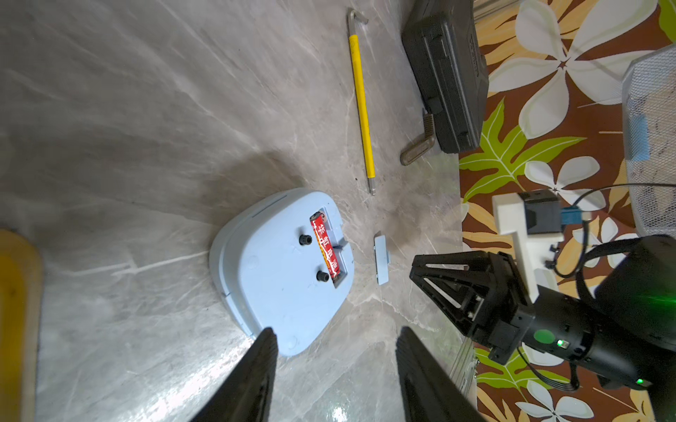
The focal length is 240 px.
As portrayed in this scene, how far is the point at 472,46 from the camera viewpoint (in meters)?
0.40

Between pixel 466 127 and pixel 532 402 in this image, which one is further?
pixel 532 402

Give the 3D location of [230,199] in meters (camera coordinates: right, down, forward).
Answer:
(-0.071, -0.006, 0.159)

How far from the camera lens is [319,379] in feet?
0.72

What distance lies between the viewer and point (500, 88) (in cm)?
54.3

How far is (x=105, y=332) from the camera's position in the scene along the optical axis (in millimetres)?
113

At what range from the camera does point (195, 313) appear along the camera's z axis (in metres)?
0.14

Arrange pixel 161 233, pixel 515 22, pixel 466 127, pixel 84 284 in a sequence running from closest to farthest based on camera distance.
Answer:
pixel 84 284
pixel 161 233
pixel 466 127
pixel 515 22

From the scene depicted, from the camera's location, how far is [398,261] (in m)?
0.34

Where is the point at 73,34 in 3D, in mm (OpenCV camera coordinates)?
(-117, -73, 105)

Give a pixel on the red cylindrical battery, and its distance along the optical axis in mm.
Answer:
(325, 248), 173 mm

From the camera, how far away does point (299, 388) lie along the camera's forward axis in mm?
203

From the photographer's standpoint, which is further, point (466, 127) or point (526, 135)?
point (526, 135)

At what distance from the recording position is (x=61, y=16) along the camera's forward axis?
103mm

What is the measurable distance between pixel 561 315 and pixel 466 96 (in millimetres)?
302

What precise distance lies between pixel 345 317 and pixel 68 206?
8.69 inches

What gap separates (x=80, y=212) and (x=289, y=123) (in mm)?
135

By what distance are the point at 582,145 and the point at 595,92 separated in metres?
0.09
